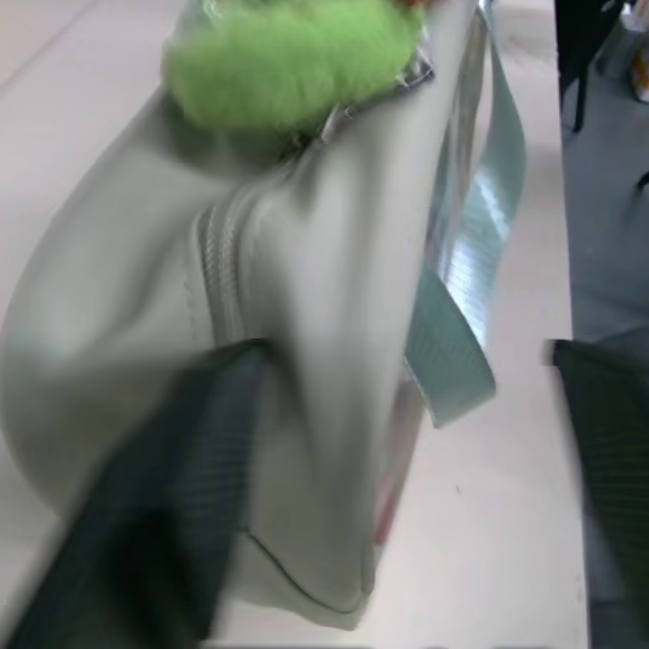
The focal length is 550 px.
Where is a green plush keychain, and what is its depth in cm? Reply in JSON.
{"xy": [279, 55], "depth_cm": 10.7}
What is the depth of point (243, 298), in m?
0.097
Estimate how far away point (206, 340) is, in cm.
9.9
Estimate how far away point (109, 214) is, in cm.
11.1
